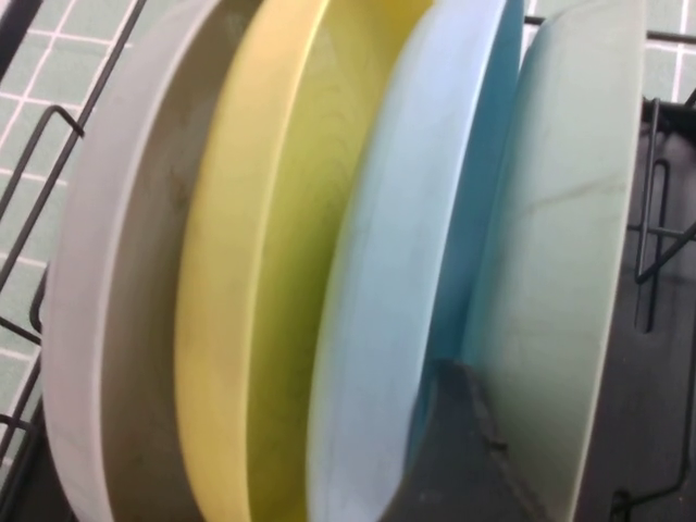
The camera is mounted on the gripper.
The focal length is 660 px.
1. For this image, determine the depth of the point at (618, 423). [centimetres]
~24.2 cm
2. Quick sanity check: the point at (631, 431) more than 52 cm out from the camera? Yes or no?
no
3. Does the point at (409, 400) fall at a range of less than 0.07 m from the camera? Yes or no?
no
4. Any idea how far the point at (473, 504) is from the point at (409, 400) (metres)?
~0.028 m
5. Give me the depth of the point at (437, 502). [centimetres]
~6.8 cm
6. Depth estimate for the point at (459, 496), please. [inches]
~2.8 in
